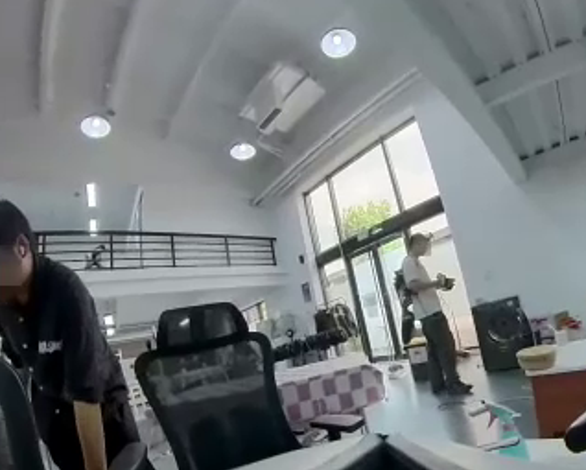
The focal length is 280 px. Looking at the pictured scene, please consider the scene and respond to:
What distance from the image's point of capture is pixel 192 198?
696.1 centimetres

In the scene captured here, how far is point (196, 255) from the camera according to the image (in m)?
6.548

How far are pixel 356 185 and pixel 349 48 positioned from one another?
8.793ft

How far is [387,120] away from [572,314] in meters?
4.570

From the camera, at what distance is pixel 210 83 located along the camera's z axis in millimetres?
5693

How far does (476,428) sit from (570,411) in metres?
0.842

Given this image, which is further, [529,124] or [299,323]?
[299,323]

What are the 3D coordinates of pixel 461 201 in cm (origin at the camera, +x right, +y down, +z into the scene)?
(251.0, -61.3, 379.4)

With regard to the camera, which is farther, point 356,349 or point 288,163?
point 288,163

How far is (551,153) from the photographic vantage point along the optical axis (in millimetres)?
2786

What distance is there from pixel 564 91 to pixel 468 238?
2.388 m

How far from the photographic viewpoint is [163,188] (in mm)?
6652

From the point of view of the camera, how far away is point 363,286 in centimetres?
555.4

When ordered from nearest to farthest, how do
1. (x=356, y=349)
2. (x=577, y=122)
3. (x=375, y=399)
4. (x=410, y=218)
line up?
(x=375, y=399), (x=577, y=122), (x=410, y=218), (x=356, y=349)

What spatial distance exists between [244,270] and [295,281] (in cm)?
126.5

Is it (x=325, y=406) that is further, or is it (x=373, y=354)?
(x=373, y=354)

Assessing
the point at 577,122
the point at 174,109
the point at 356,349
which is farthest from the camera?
the point at 174,109

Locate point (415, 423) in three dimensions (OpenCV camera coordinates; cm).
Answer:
(99.0, 161.4, 187.2)

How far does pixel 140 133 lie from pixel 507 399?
8318 millimetres

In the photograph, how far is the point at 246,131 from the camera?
698.8 centimetres

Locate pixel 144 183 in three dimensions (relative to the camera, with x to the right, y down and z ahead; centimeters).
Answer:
(-335.8, -123.0, 646.0)

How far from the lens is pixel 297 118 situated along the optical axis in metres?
6.056

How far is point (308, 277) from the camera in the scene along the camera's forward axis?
6.539 metres
